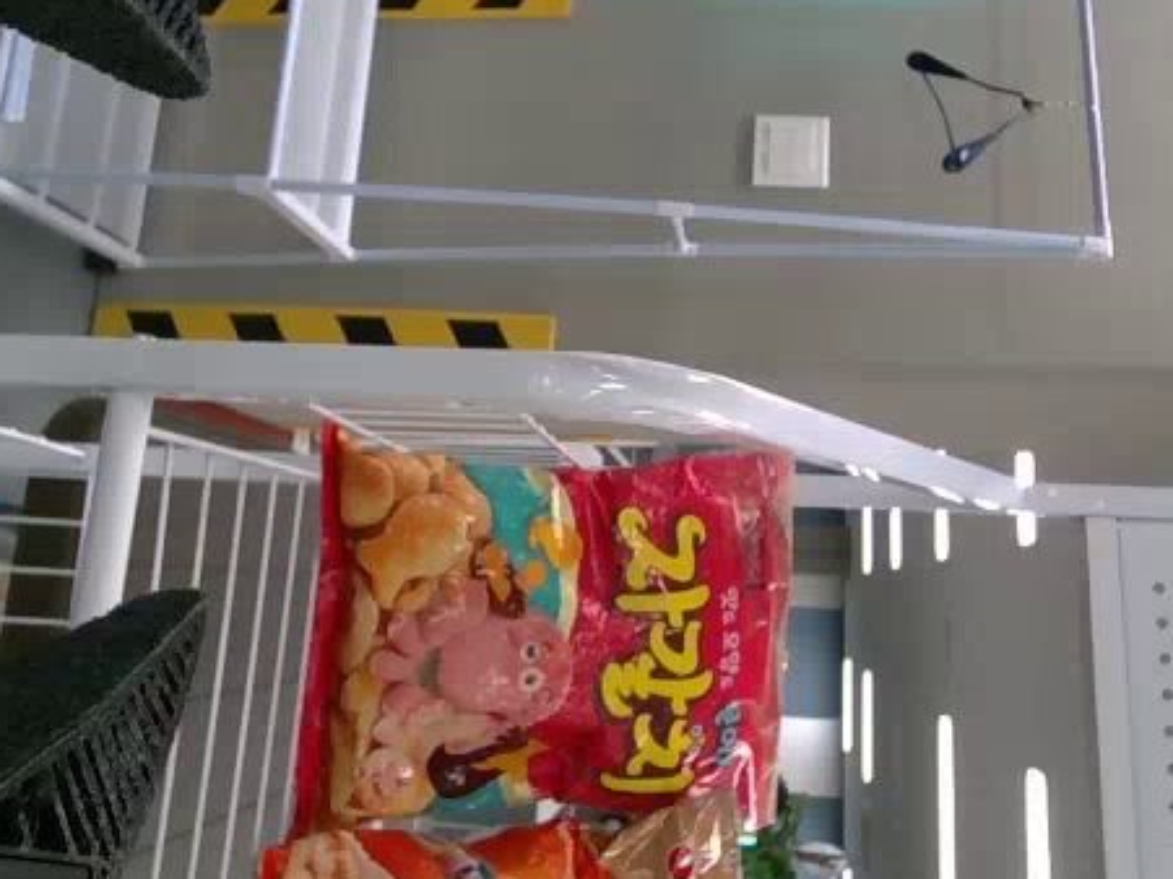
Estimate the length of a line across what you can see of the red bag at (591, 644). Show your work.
True size ≈ 20.8 cm
Endpoints: (314, 631), (782, 654)
Apparent size = √((782 - 314)² + (654 - 631)²) = 469 px
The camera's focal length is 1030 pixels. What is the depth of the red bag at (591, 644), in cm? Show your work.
Depth = focal length × true size / apparent size = 1030 × 20.8 / 469 = 45.7 cm
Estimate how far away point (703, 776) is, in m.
0.44
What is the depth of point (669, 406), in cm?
28.4
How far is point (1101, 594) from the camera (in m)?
0.48
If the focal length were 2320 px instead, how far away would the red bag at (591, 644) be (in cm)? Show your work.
Depth = focal length × true size / apparent size = 2320 × 20.8 / 469 = 102.9 cm
